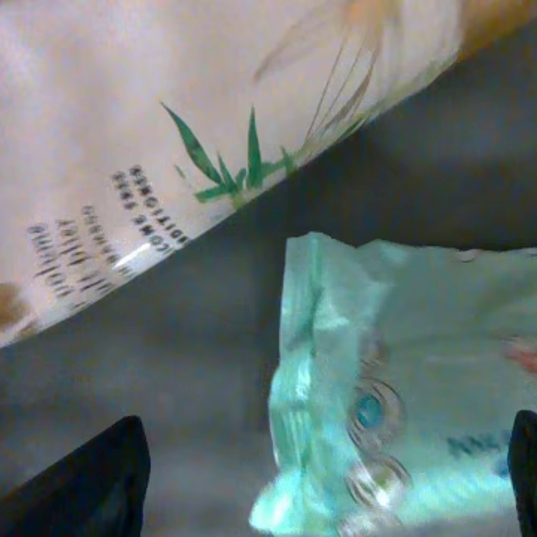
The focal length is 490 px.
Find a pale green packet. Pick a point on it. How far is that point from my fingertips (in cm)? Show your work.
Where the fingertips would meet: at (327, 440), depth ~ 9.5 cm
Pale green packet: at (418, 367), depth ~ 10.7 cm
Ahead = object depth - fingertip depth = 10.7 - 9.5 = 1.2 cm
Right of the fingertips ~ 2.0 cm
Down from the fingertips ~ -1.2 cm
Distance = sqrt(ahead**2 + right**2 + down**2) = sqrt(1.2**2 + 2.0**2 + (-1.2)**2) = 2.6 cm
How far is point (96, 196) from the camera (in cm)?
9.0
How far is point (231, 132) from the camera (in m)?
0.087
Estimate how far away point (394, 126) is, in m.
0.130
